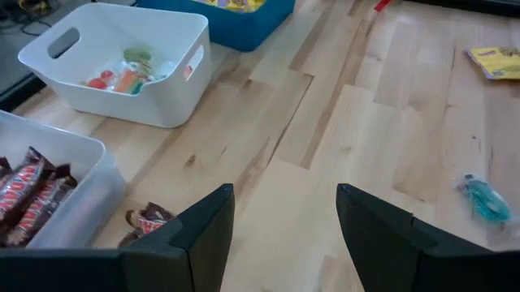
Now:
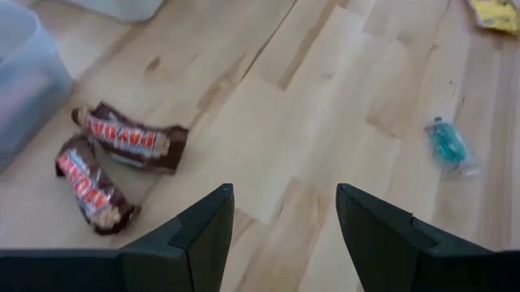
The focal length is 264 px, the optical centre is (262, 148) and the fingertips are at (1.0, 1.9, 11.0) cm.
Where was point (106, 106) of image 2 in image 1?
[153, 206]
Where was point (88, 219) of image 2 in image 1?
out of view
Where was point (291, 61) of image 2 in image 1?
[310, 141]
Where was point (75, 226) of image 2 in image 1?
out of view
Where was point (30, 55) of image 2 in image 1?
[97, 173]
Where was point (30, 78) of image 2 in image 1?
[96, 191]
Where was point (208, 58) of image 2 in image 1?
[236, 149]
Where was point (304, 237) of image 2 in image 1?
out of view
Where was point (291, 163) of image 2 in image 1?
[323, 241]
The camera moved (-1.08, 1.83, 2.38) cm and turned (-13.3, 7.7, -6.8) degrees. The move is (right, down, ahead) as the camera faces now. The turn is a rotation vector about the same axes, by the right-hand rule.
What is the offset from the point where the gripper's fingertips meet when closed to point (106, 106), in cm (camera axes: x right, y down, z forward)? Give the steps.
Match in image 1: (153, 206)
Lens distortion: small
With the camera's turn undone = (153, 206) rotated by (13.3, -7.7, 6.8) degrees = (108, 130)
Shift in y = 130 − 106 = 24 px
Pixels from centre = 130 − 148 = -18 px
Depth = (focal length × move down − pixels from centre × move ahead) ÷ shift = (264 × 1.83 − (-18) × 2.38) ÷ 24 = (483.12 − (-42.84)) ÷ 24 = 525.96 ÷ 24 = 21.9 cm
Right of the camera ≈ -13.1 cm
Down from the camera ≈ -3.5 cm
Offset = (right, down, depth) − fingertips = (-13.1, -3.5, 21.9) − (1.0, 1.9, 11.0) = (-14.1, -5.4, 10.9) cm
If I closed now, would that point be between the fingertips? no
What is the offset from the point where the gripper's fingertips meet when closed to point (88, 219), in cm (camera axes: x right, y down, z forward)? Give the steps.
Match in image 1: out of view, so can't triangulate
Depth by eye ≈ 18.1 cm
Right of the camera = (x − centre x) × depth ÷ focal length = (88 − 262) × 18.1 ÷ 264 = -11.9 cm
Down from the camera = (y − centre y) × depth ÷ focal length = (219 − 148) × 18.1 ÷ 264 = 4.9 cm
Offset = (right, down, depth) − fingertips = (-11.9, 4.9, 18.1) − (1.0, 1.9, 11.0) = (-12.9, 3.0, 7.1) cm
If I closed now, would that point be between the fingertips? no
